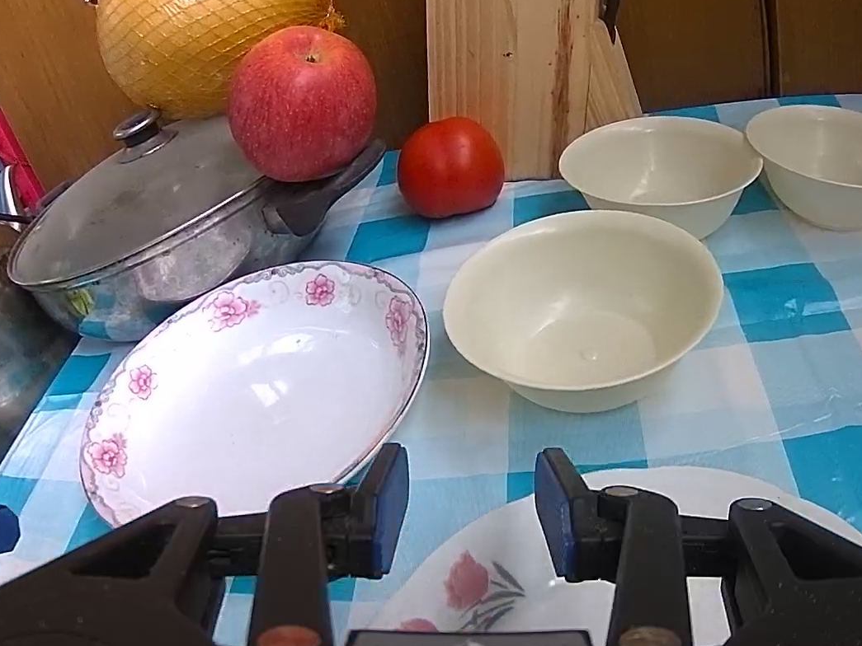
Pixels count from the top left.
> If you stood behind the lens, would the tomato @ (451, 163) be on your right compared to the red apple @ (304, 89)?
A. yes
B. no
A.
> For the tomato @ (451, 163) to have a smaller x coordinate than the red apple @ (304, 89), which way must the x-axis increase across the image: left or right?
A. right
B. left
B.
